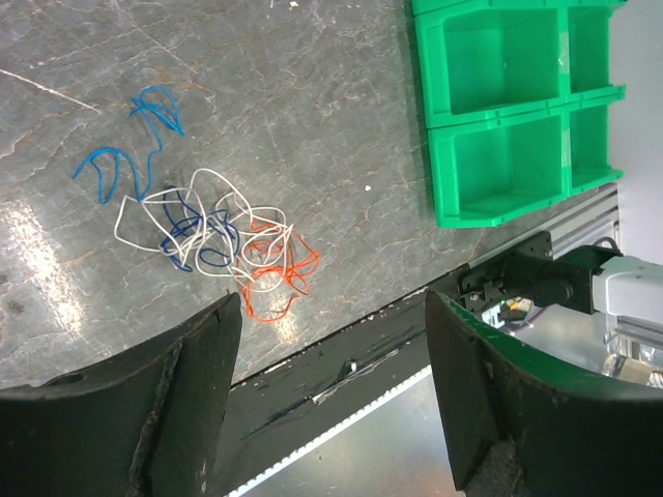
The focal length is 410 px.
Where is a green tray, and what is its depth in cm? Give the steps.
Location: (500, 170)
Edges: (521, 115), (542, 208)
Apparent span = √((542 − 521)² + (208 − 115)²) = 95 px
Actual span ≈ 12.1 cm
Distance from the camera = focal length × actual span / apparent span = 410 × 12.1 / 95 = 52.2 cm
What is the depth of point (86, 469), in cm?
6.0
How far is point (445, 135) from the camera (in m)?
0.46
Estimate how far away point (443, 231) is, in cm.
54.5
